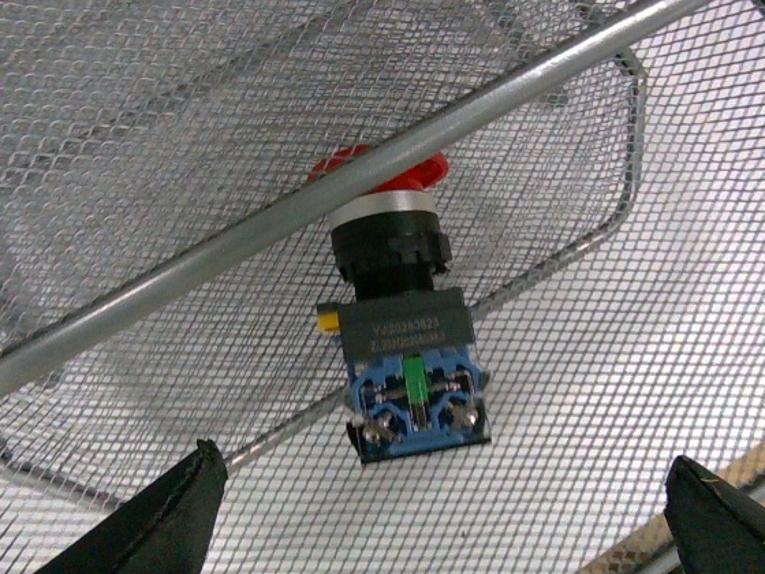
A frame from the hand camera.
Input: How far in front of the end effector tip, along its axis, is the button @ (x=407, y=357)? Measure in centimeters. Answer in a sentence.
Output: Ignoring sideways offset, the button @ (x=407, y=357) is ahead of the fingertips along the gripper's pointing direction by 4.0 centimetres.
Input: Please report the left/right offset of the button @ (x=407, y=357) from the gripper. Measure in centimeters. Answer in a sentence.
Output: The left/right displacement of the button @ (x=407, y=357) relative to the tool tip is 0.4 centimetres left.
